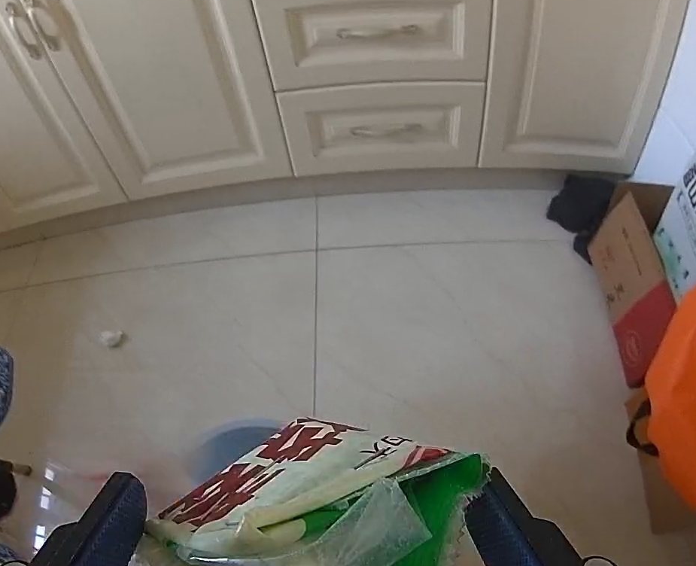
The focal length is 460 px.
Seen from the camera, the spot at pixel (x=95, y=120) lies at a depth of 31.8 in.
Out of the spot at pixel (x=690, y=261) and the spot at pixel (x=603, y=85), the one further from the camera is the spot at pixel (x=603, y=85).
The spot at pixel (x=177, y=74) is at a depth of 29.8 in.
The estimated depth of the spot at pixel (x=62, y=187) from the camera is 37.1 in.
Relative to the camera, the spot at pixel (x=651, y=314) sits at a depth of 26.5 in.
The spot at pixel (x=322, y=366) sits 32.4 in from the camera.
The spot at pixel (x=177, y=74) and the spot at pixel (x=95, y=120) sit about 8.3 in from each other.
